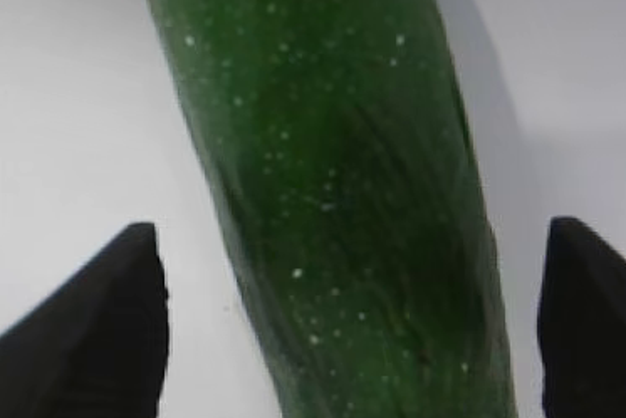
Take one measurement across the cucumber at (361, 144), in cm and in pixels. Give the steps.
Actual size ≈ 4.0 cm
Endpoints: (212, 190), (464, 113)
Size in pixels = sqrt((464 - 212)^2 + (190 - 113)^2) = 264 px
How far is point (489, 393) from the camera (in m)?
0.128
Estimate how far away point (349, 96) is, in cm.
11.1
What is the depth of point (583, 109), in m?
0.163
